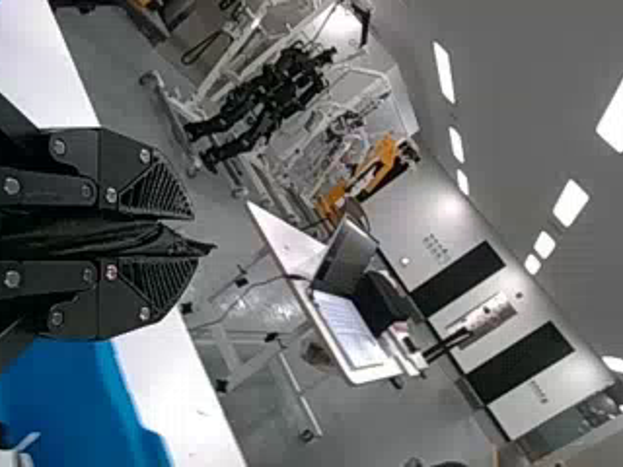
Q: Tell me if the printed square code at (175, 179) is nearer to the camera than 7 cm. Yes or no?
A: Not in the image
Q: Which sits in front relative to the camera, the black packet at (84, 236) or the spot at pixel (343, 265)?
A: The black packet at (84, 236)
